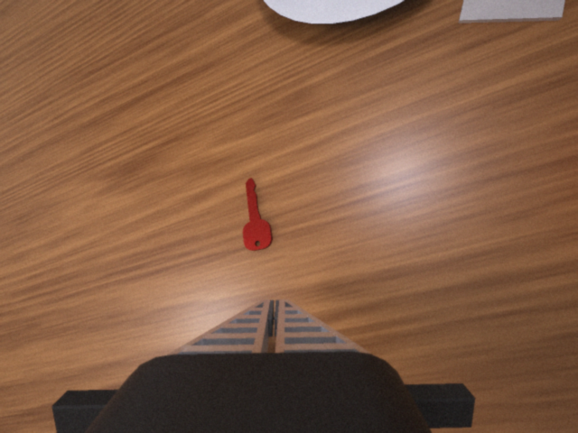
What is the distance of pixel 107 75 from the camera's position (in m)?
0.255

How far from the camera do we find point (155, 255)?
0.193 metres

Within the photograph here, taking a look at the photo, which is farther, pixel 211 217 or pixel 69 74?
pixel 69 74

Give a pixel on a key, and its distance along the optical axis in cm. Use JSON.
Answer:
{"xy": [256, 223], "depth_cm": 17.0}

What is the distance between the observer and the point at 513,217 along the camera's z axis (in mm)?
130

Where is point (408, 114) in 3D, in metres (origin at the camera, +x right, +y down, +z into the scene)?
(0.076, -0.065, 0.157)

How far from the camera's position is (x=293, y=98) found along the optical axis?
0.184 m

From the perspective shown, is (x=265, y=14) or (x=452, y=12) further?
(x=265, y=14)

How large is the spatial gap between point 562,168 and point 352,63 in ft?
0.447

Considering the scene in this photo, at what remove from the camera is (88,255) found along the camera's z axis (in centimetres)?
21.3

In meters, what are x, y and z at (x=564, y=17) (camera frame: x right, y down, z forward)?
(0.158, -0.114, 0.142)

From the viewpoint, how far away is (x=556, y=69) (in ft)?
0.452

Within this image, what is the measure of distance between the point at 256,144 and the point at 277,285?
10.4 cm

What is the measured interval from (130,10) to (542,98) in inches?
14.63

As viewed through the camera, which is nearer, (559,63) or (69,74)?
(559,63)

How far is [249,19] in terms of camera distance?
21.3 centimetres

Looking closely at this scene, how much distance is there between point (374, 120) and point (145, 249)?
0.195m

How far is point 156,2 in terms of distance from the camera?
25.6 centimetres
